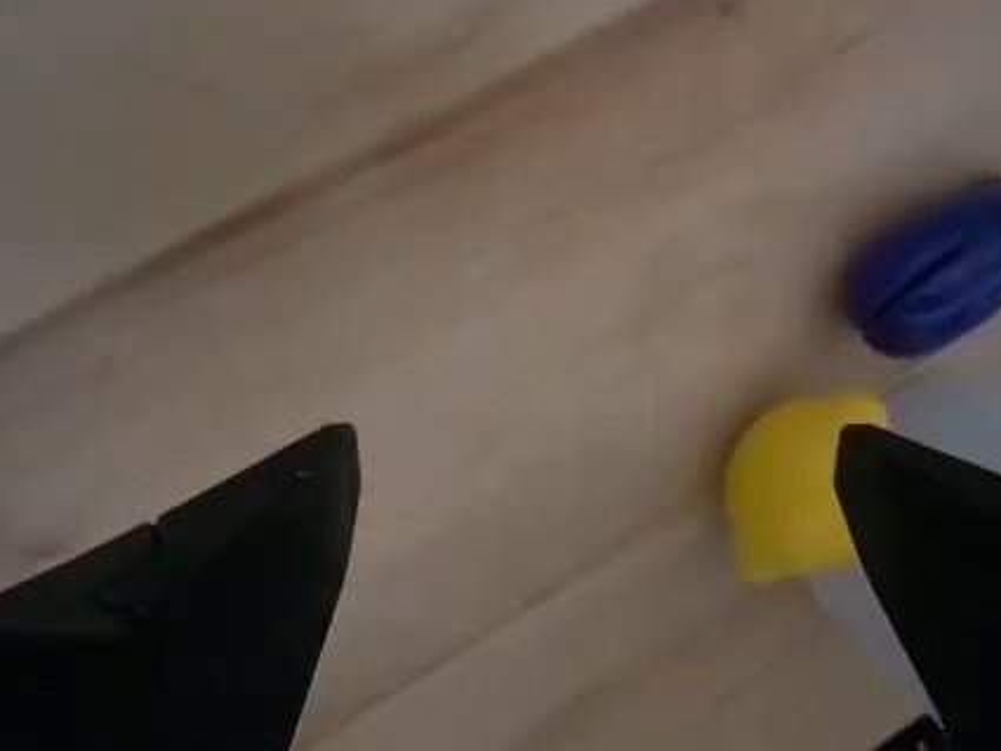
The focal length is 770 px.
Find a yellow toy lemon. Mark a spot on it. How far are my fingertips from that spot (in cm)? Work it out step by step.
Where the fingertips would meet: at (603, 468), depth ≈ 11.0 cm
Yellow toy lemon: at (792, 535), depth ≈ 19.9 cm
Forward = object depth - fingertip depth = 19.9 - 11.0 = 8.9 cm
Right of the fingertips ≈ 5.8 cm
Down from the fingertips ≈ 3.4 cm
Total distance = sqrt(forward^2 + right^2 + down^2) = sqrt(8.9^2 + 5.8^2 + 3.4^2) = 11.2 cm
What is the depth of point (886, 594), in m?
0.095
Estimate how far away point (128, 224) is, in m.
0.144
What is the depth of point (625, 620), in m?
0.244
